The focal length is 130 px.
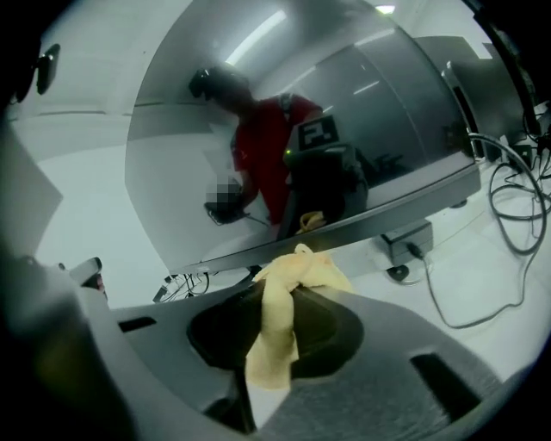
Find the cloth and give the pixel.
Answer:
(286,294)

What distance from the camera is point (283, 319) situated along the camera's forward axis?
0.272 feet

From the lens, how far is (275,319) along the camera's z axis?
8.3 cm

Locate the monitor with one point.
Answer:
(344, 129)
